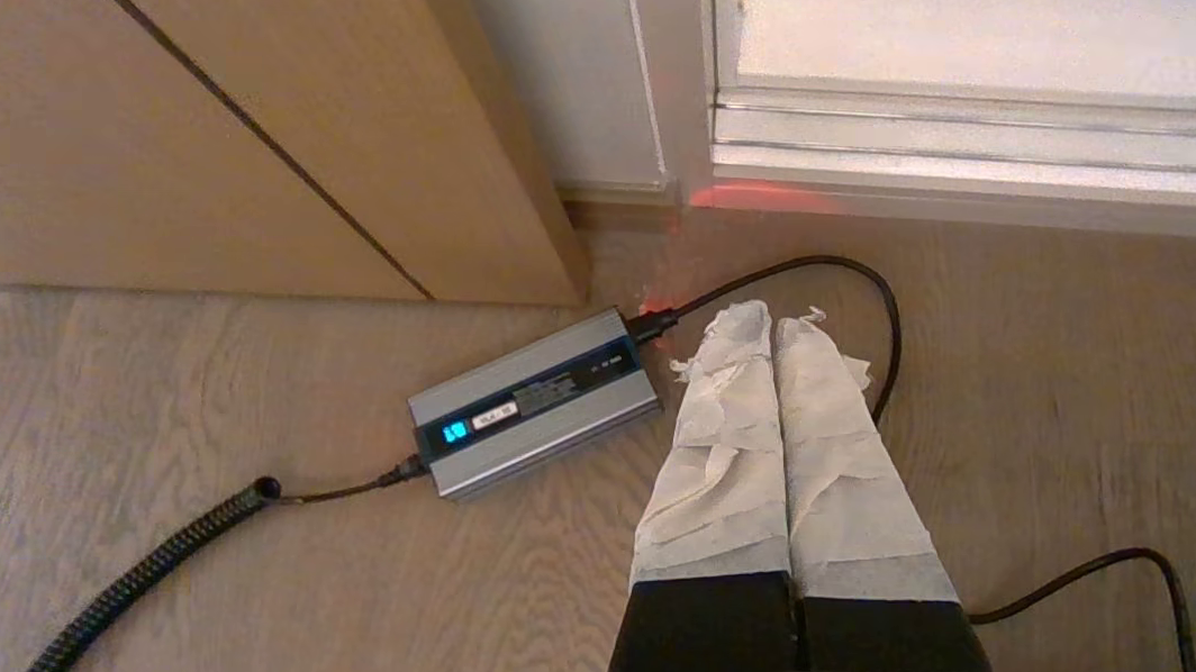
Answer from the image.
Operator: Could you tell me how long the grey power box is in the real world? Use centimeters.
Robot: Roughly 22.0 centimeters.
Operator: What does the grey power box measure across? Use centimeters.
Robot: Roughly 10.6 centimeters.
